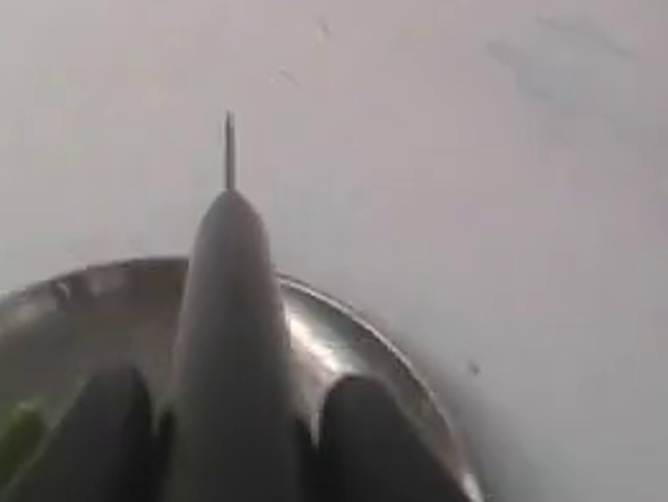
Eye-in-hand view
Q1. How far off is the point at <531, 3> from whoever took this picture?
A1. 65.2 cm

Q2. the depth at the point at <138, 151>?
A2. 62.1 cm

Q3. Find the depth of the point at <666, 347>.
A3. 51.7 cm

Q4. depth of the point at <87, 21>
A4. 68.9 cm

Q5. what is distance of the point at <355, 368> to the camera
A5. 51.9 cm

